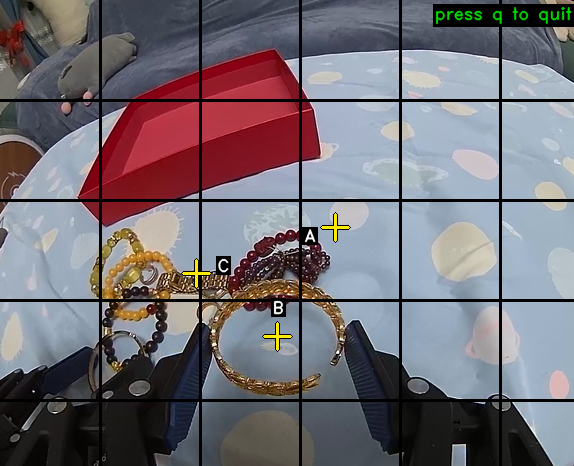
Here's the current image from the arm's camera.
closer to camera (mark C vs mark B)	Mark B.
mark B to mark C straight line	3.0 inches.
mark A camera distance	8.4 inches.
